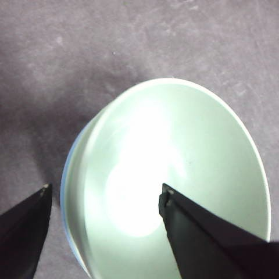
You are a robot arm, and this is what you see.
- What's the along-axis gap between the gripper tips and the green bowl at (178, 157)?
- 0.086 meters
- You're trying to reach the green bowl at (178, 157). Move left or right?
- right
